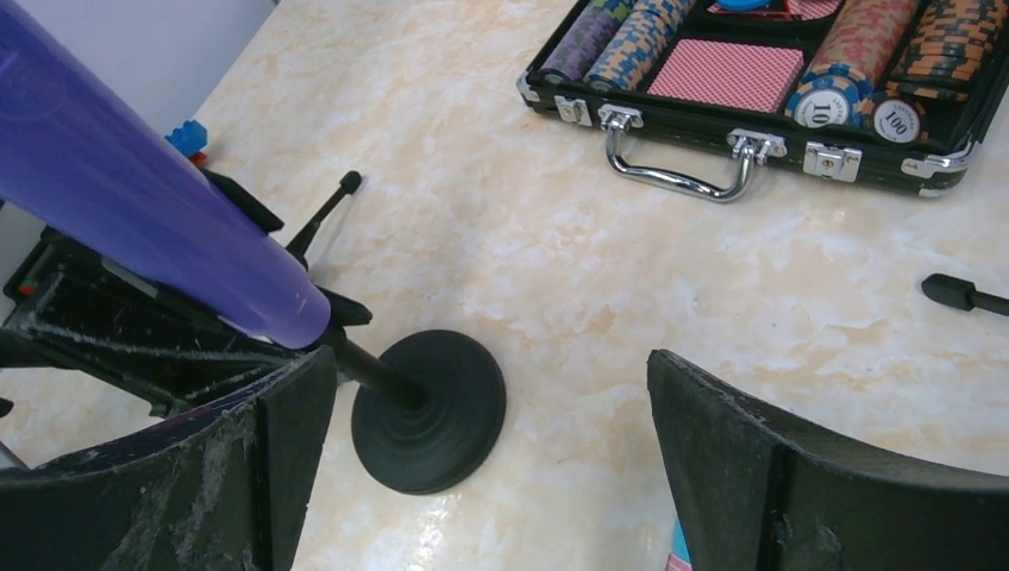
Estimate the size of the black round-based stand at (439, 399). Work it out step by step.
True span ≈ 10.9 cm
Edge pixels: (373, 477), (484, 348)
Apparent span = √((484 - 373)² + (477 - 348)²) = 170 px
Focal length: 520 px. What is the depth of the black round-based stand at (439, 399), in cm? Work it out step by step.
Depth = focal length · true span / apparent span = 520 · 10.9 / 170 = 33.3 cm
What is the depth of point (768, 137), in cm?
30.5
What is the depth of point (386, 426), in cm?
34.0
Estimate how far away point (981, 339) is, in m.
0.248
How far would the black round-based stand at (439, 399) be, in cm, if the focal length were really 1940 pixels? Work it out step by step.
Depth = focal length · true span / apparent span = 1940 · 10.9 / 170 = 124.4 cm
